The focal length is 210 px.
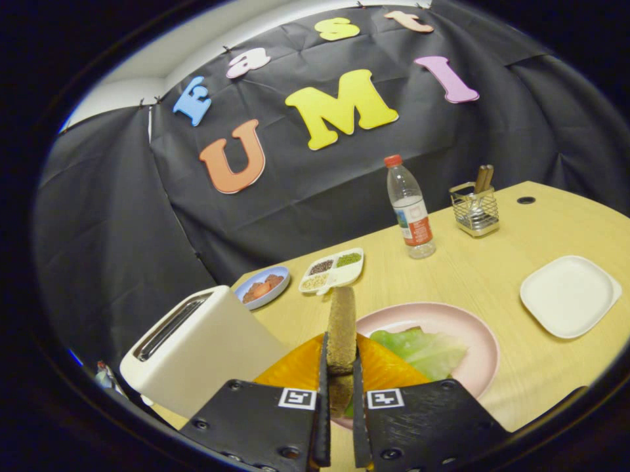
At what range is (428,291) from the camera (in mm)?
293

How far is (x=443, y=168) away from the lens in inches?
25.27

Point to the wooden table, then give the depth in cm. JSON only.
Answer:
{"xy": [480, 262], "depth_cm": 28.1}

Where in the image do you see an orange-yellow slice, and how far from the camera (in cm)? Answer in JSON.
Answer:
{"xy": [293, 366], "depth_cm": 9.0}

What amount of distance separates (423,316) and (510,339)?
12.7 cm

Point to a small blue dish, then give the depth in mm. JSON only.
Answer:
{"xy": [262, 286], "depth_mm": 563}

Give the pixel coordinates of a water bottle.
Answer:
[410, 210]

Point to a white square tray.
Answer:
(568,295)

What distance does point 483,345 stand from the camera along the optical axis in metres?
0.13

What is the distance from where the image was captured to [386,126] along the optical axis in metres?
0.65

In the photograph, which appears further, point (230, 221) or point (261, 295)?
point (230, 221)

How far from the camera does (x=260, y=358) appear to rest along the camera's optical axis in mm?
214

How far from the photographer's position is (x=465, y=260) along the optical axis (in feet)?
1.01

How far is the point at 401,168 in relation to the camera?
0.35 metres

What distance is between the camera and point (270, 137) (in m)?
0.76

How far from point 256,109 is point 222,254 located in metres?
0.77

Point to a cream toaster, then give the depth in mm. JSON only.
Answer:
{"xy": [201, 347], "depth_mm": 162}

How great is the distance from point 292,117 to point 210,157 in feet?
1.41

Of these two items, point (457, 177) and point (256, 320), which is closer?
point (256, 320)

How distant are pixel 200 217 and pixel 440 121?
1114 mm

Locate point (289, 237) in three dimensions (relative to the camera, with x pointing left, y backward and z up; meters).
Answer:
(0.108, -0.871, -0.007)

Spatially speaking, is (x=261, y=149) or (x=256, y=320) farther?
(x=261, y=149)

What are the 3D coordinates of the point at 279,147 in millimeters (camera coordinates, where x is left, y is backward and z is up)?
(155, -768, 399)
